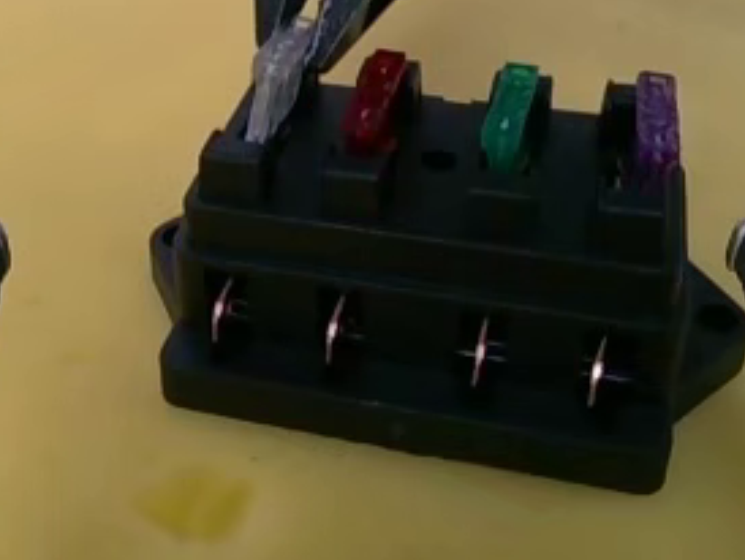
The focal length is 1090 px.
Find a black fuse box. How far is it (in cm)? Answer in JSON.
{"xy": [422, 294], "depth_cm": 13.5}
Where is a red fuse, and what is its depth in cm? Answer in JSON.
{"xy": [373, 112], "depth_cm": 14.4}
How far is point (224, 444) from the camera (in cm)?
13.9
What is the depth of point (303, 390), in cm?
13.8
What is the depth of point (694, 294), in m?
0.146
